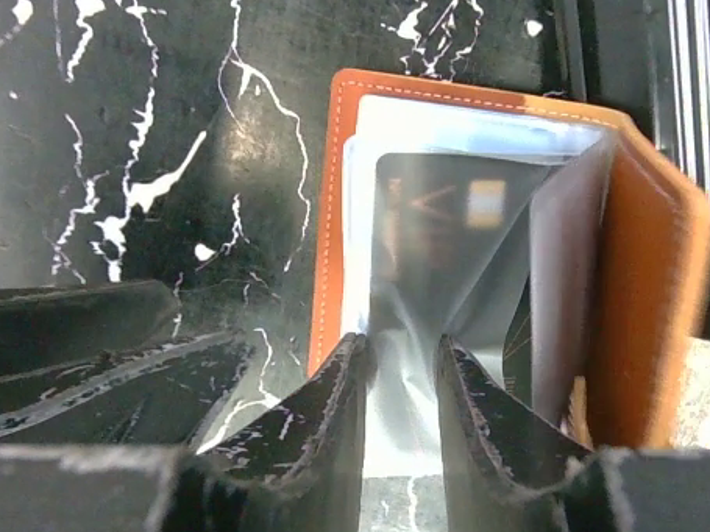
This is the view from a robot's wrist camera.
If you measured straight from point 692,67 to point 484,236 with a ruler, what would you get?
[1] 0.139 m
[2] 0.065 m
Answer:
[2] 0.065 m
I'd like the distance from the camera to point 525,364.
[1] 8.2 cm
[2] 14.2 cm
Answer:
[2] 14.2 cm
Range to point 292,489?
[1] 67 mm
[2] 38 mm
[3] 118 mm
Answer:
[1] 67 mm
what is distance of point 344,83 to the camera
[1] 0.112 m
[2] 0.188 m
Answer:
[2] 0.188 m
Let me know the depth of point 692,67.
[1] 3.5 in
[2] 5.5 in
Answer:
[2] 5.5 in
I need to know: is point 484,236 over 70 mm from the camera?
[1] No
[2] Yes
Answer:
[2] Yes
